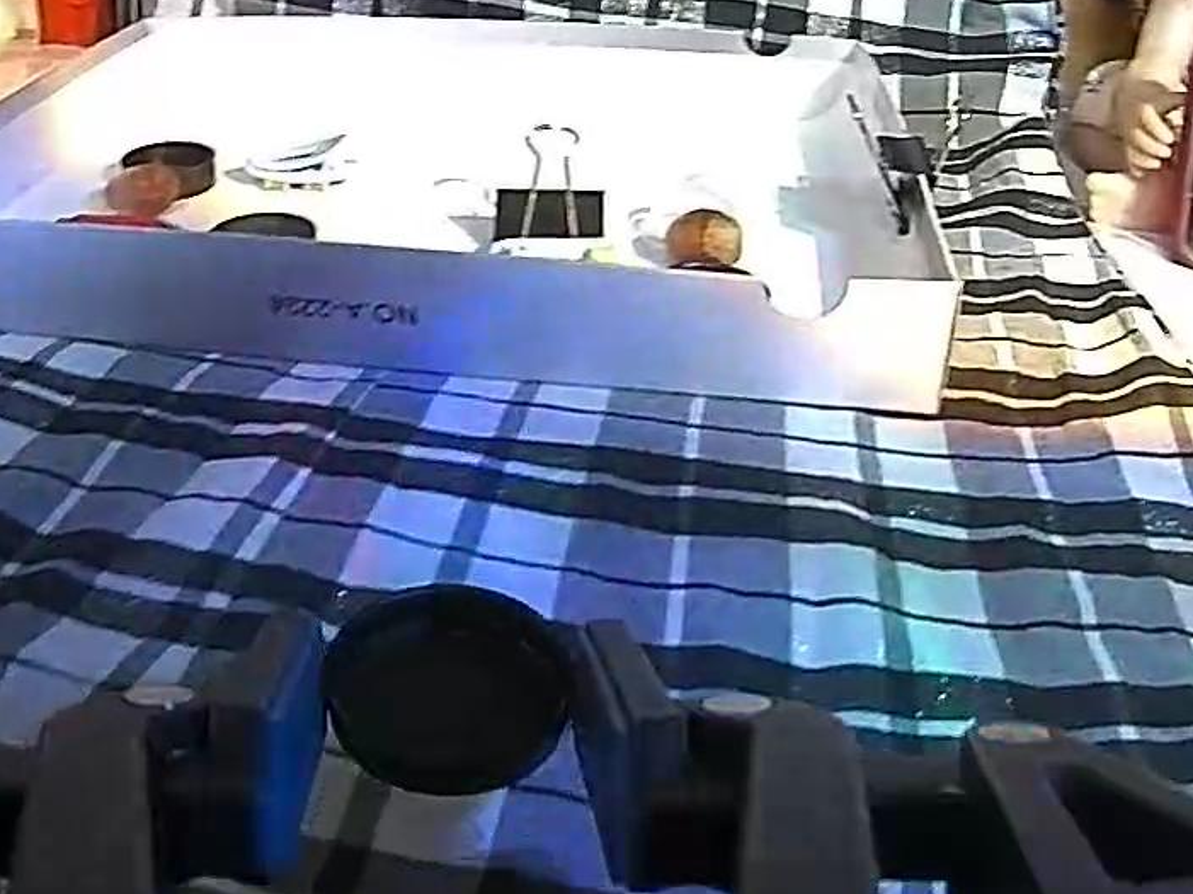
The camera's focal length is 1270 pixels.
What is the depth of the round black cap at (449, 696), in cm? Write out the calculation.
True size ~ 2.5 cm
Opposite edges: (449, 586), (449, 796)
Size in pixels = 796 - 586 = 210 px
Depth = focal length * true size / size in pixels = 1270 * 2.5 / 210 = 15.1 cm
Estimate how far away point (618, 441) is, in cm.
28.6
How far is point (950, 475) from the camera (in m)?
0.273
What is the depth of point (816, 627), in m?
0.229
